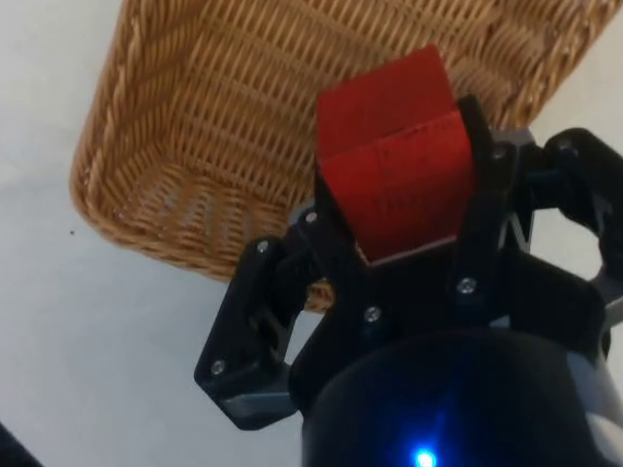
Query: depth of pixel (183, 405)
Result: Close to 0.526 meters.
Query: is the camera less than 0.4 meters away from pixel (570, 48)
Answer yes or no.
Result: Yes
